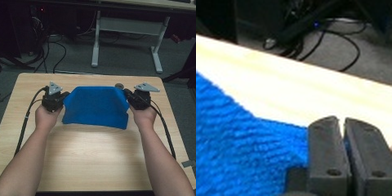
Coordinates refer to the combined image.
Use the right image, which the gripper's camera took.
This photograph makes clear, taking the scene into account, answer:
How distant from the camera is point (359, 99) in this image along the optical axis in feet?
1.152

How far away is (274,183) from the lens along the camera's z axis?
0.097m

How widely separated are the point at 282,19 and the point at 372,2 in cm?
41.2

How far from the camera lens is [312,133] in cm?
10.2

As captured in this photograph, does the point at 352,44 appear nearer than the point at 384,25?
No

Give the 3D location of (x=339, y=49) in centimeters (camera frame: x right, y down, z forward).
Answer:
(21.4, -22.3, 172.8)

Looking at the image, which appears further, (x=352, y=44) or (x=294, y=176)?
(x=352, y=44)

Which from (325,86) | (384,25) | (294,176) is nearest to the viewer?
(294,176)

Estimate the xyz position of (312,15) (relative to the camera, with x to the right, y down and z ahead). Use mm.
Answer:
(90, -384, 1775)

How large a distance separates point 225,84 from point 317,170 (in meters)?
0.306

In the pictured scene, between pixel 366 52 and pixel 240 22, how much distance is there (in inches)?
23.00

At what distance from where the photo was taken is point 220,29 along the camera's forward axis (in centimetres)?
162.9

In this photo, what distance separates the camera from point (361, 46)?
5.757ft

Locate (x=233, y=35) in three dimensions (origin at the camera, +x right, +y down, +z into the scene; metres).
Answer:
(-0.261, -0.267, 1.644)

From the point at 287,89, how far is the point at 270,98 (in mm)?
22

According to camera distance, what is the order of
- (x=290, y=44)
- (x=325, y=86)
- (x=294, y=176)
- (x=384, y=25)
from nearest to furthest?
(x=294, y=176) < (x=325, y=86) < (x=384, y=25) < (x=290, y=44)

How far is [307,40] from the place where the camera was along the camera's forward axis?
1.794 meters

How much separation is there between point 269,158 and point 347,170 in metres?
0.025

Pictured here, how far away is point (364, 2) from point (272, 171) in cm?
176.1

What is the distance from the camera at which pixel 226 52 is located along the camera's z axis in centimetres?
42.7

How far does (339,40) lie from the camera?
1795mm

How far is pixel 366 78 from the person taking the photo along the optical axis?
5.048ft
